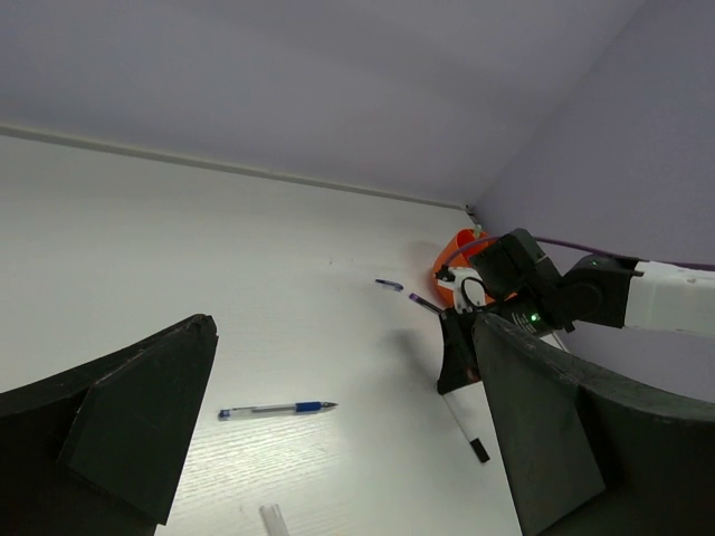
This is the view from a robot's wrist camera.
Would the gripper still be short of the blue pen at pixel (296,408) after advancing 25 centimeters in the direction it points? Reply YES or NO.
NO
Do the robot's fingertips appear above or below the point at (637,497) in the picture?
above
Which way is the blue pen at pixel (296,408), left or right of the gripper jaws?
left
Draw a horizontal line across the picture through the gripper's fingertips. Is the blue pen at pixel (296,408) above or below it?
below
